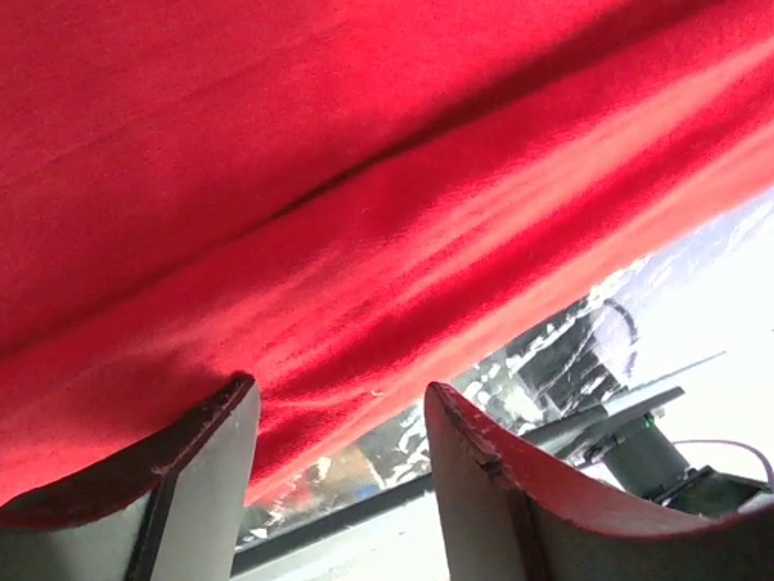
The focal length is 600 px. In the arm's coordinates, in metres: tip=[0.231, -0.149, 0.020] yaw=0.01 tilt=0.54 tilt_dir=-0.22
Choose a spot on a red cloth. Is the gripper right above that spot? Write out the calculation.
Red cloth: at (314, 164)
Spot straight below the gripper: (327, 378)
Error right in the image ≈ 0.004 m
Error up in the image ≈ 0.061 m
Image right, in the arm's axes = (cos(yaw), sin(yaw)) = (cos(0.01), sin(0.01)) = (1.000, 0.010)
Image up, in the arm's axes = (-sin(yaw), cos(yaw)) = (-0.010, 1.000)
Move = error right * image right + error up * image up = 0.004 * (1.000, 0.010) + 0.061 * (-0.010, 1.000) = (0.003, 0.061) m
Target = tip + move = (0.231, -0.149) + (0.003, 0.061) = (0.234, -0.088) m
Length of the move = sqrt(0.003^2 + 0.061^2) = 0.061 m
Lined up (within 0.02 m)? 0.061 >= 0.02, so no
